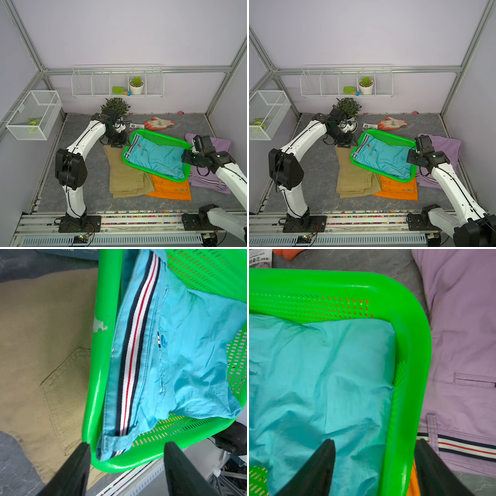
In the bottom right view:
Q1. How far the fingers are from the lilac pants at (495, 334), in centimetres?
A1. 22.2cm

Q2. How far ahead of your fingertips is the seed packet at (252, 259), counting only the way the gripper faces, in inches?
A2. 12.4in

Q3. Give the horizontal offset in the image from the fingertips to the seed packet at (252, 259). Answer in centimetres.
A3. 27.1cm to the left

